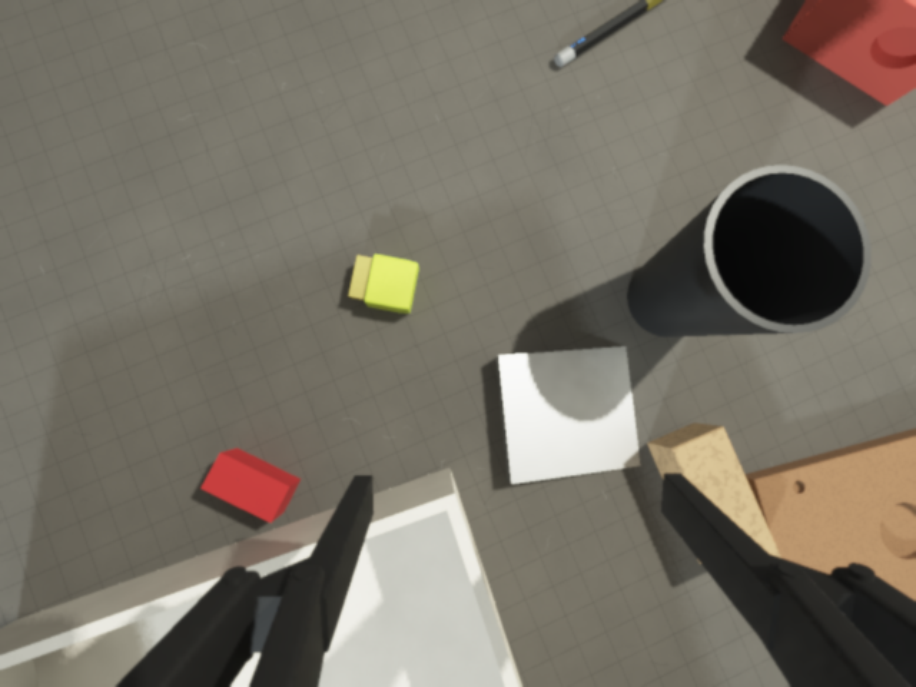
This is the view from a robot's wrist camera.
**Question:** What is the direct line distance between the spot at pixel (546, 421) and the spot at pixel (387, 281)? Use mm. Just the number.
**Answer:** 116

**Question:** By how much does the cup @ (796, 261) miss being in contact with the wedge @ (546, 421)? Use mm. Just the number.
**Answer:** 15

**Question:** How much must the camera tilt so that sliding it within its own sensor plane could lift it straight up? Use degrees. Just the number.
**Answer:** 84

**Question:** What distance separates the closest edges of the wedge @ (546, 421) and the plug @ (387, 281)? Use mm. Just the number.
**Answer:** 55

